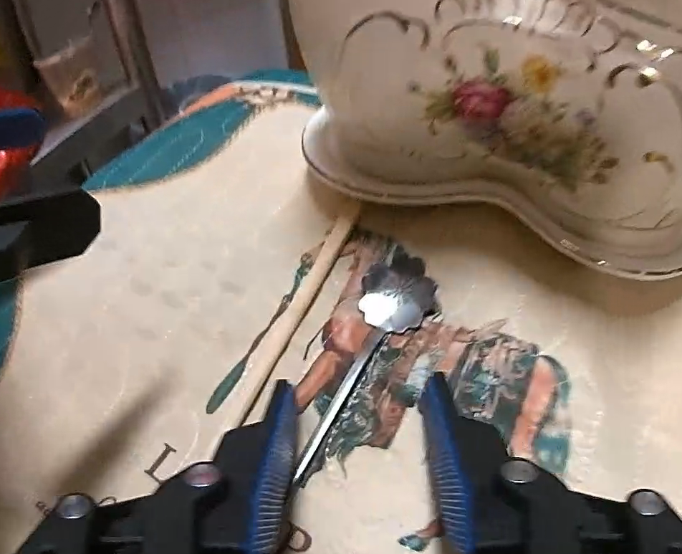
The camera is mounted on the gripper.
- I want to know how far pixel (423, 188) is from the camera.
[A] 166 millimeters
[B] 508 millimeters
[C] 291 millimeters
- A
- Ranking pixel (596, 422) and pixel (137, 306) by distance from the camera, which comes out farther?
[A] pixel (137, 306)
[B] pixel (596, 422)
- A
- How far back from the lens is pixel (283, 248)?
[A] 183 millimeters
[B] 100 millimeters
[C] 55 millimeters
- A
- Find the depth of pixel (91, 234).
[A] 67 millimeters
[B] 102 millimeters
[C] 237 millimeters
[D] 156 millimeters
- B
